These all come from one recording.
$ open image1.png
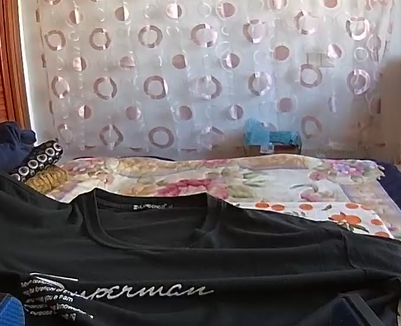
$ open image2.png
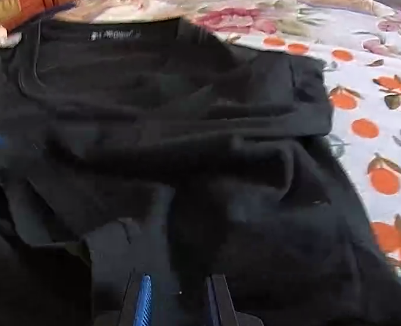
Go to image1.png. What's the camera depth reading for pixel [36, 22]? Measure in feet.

6.8ft

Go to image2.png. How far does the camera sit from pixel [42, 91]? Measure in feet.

0.8ft

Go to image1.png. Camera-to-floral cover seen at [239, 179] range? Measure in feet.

4.4ft

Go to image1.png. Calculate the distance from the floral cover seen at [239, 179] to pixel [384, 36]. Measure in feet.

4.4ft

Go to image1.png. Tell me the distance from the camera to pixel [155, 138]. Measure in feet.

7.3ft

